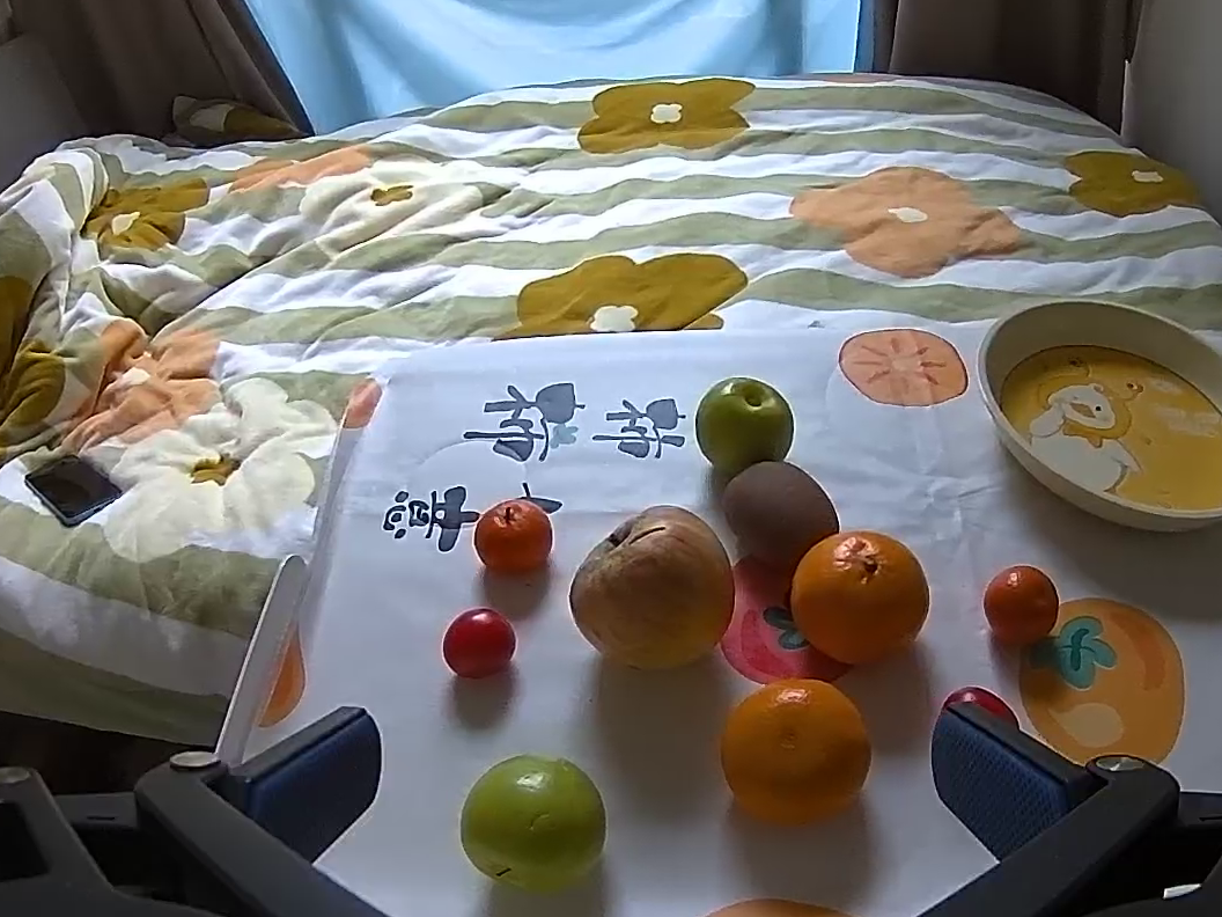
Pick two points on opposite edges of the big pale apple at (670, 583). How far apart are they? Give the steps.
Real size ≈ 7.0 cm
Edge pixels: (601, 653), (718, 536)
Apparent size = sqrt((718 - 601)^2 + (653 - 536)^2) = 165 px
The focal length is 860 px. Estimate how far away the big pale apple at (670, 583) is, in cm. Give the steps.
Distance from the camera = focal length * real size / apparent size = 860 * 7.0 / 165 = 36.5 cm
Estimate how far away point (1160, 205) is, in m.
0.985
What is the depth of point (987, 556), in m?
0.423
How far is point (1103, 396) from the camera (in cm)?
49.2
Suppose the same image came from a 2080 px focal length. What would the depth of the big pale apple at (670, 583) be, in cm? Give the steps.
Distance from the camera = focal length * real size / apparent size = 2080 * 7.0 / 165 = 88.2 cm
